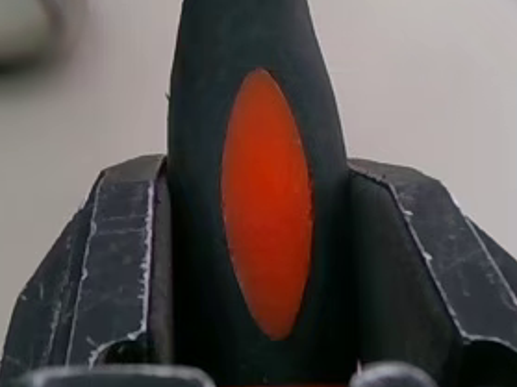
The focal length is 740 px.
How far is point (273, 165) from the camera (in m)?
0.09
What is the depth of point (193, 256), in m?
0.09
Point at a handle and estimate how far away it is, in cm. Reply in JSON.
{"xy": [249, 184], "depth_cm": 8.6}
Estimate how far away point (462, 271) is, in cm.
6.9
